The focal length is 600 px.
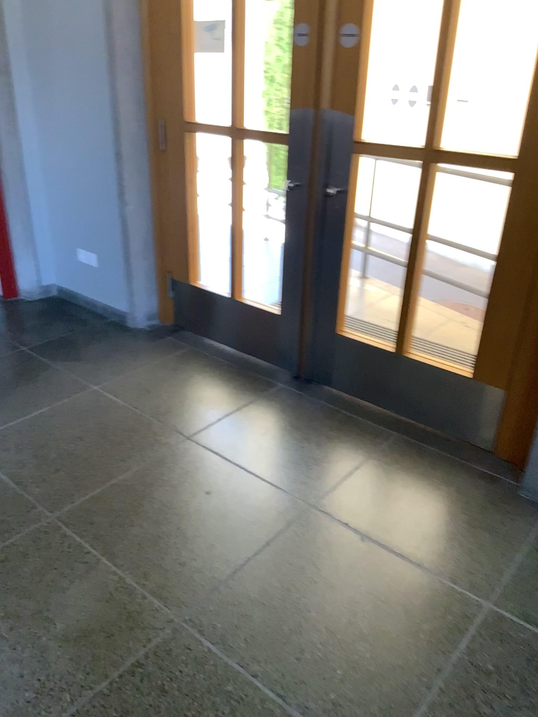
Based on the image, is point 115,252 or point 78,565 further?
point 115,252

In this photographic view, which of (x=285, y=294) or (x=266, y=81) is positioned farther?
(x=285, y=294)

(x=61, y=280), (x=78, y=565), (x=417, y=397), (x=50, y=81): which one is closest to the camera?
(x=78, y=565)

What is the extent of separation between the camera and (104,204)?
356cm

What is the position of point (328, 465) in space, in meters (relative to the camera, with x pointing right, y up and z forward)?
(0.25, -0.48, 2.53)

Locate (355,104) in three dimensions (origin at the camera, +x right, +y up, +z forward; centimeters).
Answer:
(38, 106, 255)

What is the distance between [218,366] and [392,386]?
0.98 metres

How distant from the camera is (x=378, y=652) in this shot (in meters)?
1.72

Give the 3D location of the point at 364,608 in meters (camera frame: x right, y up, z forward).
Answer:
(0.30, -0.80, 1.85)

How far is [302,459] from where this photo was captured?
256 centimetres

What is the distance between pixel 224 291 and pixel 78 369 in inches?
35.8

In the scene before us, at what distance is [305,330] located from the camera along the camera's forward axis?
309 centimetres

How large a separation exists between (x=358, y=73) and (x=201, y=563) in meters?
2.03

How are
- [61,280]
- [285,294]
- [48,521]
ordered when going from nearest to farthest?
[48,521], [285,294], [61,280]

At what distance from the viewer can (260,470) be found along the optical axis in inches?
97.4

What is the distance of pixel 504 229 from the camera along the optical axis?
2.28 m

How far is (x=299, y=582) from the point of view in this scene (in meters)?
1.94

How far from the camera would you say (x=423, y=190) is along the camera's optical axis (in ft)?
8.01

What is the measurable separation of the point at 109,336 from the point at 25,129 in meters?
1.47

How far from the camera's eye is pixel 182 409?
2.89 meters

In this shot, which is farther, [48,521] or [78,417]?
[78,417]

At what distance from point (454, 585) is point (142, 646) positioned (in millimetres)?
995

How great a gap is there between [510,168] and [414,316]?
1741 millimetres
